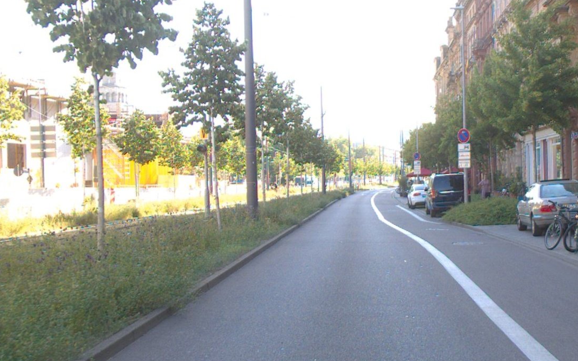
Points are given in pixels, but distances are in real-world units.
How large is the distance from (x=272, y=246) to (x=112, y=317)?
11.9 m

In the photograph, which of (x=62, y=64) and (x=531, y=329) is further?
(x=62, y=64)

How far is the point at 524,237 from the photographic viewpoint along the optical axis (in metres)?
23.0

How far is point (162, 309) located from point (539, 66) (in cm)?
2311

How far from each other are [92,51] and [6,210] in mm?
25452

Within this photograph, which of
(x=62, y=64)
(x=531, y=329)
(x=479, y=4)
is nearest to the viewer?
(x=531, y=329)

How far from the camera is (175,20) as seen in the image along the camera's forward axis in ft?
41.3

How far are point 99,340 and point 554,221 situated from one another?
13090 millimetres

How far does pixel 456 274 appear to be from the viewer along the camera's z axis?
47.7 ft

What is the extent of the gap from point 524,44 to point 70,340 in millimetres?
26322

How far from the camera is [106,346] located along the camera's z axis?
7894 mm

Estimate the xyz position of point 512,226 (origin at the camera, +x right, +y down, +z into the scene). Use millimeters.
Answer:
(7453, 1466, 27956)

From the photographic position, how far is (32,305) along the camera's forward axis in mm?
7429

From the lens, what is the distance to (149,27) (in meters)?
12.1

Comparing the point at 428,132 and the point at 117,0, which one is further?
the point at 428,132

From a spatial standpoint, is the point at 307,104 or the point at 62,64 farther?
the point at 307,104

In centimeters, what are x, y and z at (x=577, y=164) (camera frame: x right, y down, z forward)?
(1456, -77, 4205)

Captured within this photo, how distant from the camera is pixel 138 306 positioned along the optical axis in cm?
933

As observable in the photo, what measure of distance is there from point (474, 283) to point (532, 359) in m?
5.67

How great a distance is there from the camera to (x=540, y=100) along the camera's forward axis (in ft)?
94.4

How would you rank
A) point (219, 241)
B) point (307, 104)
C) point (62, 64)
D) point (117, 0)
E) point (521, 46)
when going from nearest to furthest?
point (117, 0), point (62, 64), point (219, 241), point (521, 46), point (307, 104)

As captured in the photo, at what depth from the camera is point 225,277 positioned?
45.1 ft

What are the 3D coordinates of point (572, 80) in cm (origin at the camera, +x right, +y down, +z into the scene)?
(1045, -352, 3065)
